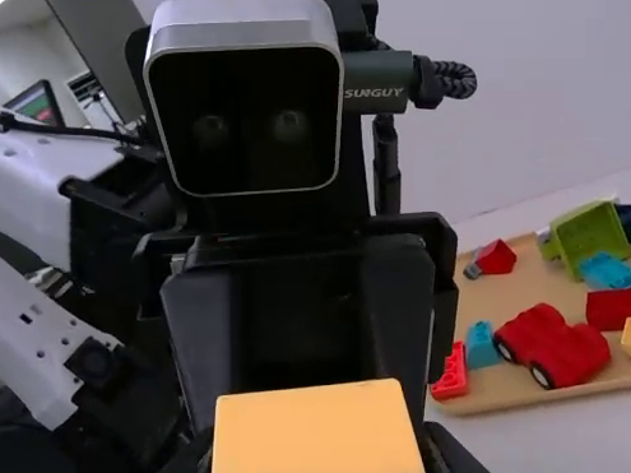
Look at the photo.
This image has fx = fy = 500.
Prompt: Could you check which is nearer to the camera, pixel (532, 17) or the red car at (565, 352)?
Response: Looks like the red car at (565, 352).

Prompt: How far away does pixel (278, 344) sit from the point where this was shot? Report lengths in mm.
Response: It's roughly 136 millimetres from the lens.

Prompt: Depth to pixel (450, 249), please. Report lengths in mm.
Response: Around 159 millimetres.

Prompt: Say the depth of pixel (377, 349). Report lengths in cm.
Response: Roughly 11.8 centimetres.

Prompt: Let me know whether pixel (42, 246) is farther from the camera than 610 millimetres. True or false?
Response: False.

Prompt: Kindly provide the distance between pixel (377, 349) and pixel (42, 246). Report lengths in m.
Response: Best guess: 0.211 metres.

